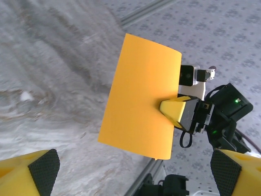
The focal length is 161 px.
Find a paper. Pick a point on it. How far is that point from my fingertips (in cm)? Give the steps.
Where the fingertips would meet: pixel (134, 158), depth ≈ 9.3 cm
Paper: pixel (143, 118), depth ≈ 26.0 cm
Forward = object depth - fingertip depth = 26.0 - 9.3 = 16.7 cm
Right of the fingertips ≈ 1.6 cm
Down from the fingertips ≈ -0.2 cm
Distance = sqrt(forward^2 + right^2 + down^2) = sqrt(16.7^2 + 1.6^2 + (-0.2)^2) = 16.8 cm
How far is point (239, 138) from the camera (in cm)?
38.4
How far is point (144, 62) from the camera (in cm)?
25.2
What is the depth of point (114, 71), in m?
0.612
